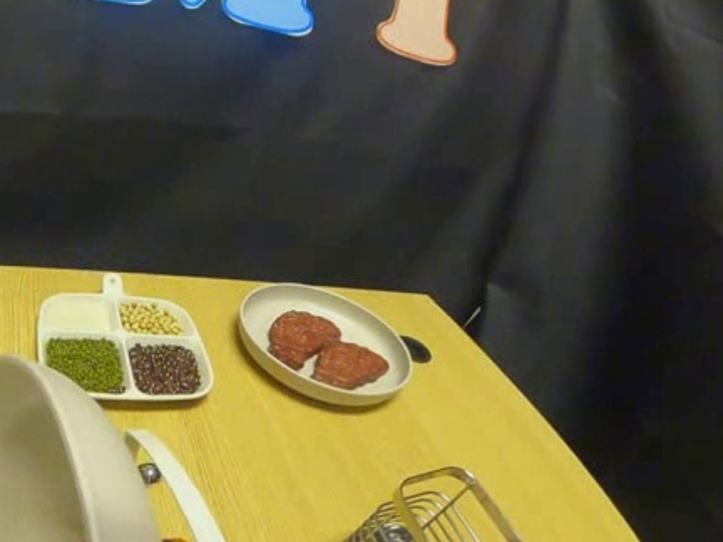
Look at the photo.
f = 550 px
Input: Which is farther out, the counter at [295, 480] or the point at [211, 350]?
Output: the point at [211, 350]
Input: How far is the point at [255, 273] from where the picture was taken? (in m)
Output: 0.869 m
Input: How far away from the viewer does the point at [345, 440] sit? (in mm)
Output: 481 mm
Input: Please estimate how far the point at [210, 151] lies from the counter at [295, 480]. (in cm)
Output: 52.7 cm
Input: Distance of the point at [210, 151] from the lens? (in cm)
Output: 73.2 cm
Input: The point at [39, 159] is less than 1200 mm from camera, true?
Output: yep
